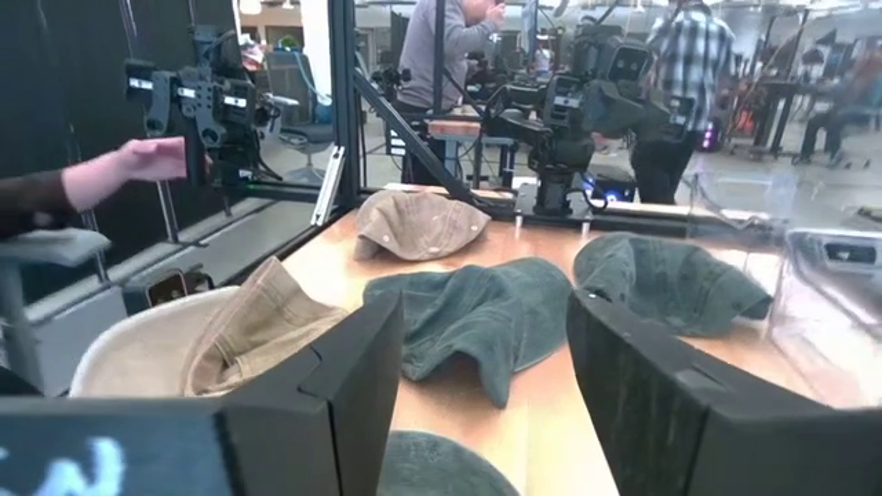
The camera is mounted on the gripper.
For alignment with the green hat near (656, 274), is a rightward move of the end effector required? Answer yes or no.
Yes.
If the end effector travels 500 millimetres straight along where it's pointed, does it stop short of the green hat near (656, 274)? Answer yes or no.
No.
